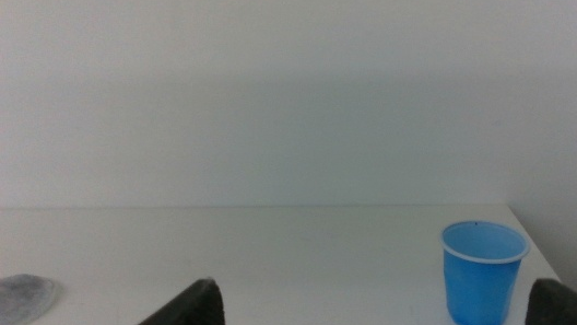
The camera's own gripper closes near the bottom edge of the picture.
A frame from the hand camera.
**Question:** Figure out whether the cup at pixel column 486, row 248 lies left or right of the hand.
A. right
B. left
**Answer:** A.

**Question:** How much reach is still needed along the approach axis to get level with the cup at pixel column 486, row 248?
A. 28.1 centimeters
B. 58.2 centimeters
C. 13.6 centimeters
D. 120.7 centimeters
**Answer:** A.

